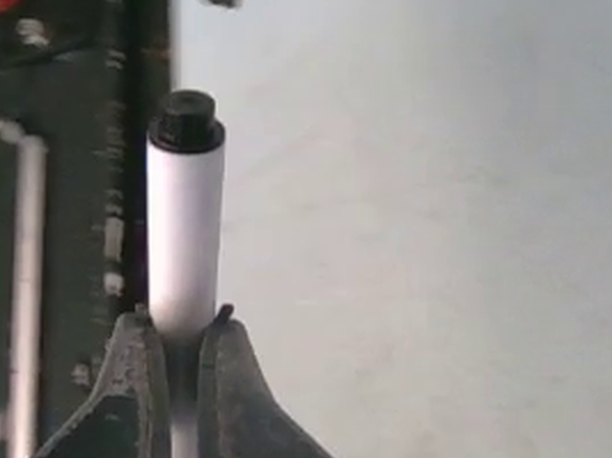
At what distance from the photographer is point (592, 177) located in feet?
1.299

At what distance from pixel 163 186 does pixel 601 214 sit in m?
0.295

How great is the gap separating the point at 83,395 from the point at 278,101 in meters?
0.165

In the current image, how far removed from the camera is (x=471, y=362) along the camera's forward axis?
39.1cm

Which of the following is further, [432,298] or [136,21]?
[136,21]

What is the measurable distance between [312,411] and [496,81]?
15.7 centimetres

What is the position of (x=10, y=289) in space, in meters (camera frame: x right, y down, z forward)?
(-0.151, 0.031, 0.489)

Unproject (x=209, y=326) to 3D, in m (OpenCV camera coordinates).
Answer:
(-0.014, 0.013, 0.136)

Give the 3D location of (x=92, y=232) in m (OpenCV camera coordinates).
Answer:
(-0.106, 0.002, 0.481)

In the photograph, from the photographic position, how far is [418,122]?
43.2 centimetres

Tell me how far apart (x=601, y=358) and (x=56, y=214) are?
0.270 meters

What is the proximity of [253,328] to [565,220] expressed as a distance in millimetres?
137

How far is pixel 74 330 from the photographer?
0.467 meters

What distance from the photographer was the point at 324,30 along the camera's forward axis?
467mm

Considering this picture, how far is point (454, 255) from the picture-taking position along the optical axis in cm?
40.8

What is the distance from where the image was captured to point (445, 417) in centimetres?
38.8

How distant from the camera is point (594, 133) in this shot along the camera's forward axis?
40.1 cm

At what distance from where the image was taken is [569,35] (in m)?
0.418

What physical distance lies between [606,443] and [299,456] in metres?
0.295
